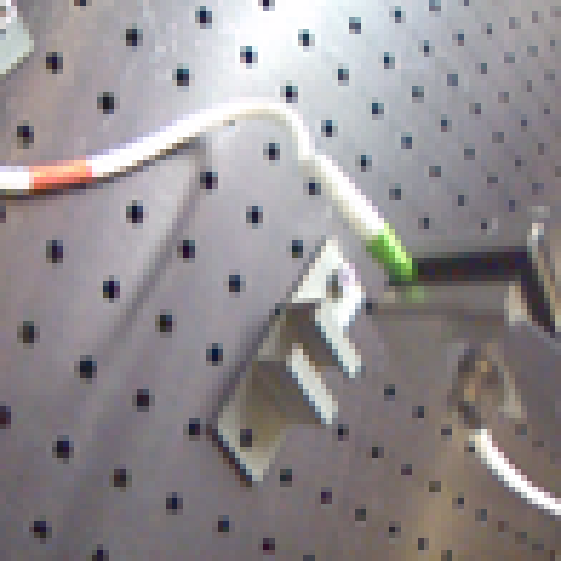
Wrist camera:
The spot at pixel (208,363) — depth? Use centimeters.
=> ~24.4 centimeters
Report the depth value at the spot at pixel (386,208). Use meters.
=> ~0.305 meters
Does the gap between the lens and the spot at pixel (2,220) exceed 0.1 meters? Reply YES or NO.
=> YES
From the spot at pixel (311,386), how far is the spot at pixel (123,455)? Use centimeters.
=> ~7.7 centimeters
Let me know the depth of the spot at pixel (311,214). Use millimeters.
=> ~278 millimeters
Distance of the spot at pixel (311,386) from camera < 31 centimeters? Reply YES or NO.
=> YES
